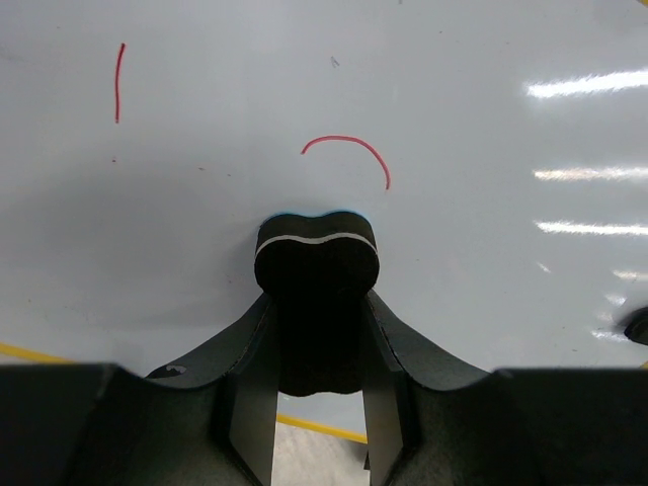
Question: Quick one: depth of the point at [577, 127]?
Answer: The z-distance from the camera to the point at [577, 127] is 11.8 centimetres.

Question: Which is closest to the camera between the point at [412, 61] and the point at [181, 186]?
Answer: Comparing the point at [412, 61] and the point at [181, 186], the smaller distance from the camera belongs to the point at [412, 61].

Question: Range to the point at [61, 167]?
Answer: The point at [61, 167] lies at roughly 12.6 centimetres from the camera.

Question: The point at [181, 328] — depth?
Answer: The point at [181, 328] sits 16.3 centimetres from the camera.

Question: Give the depth of the point at [289, 106] relative to the camera.
Answer: Measured from the camera, the point at [289, 106] is 11.5 centimetres away.

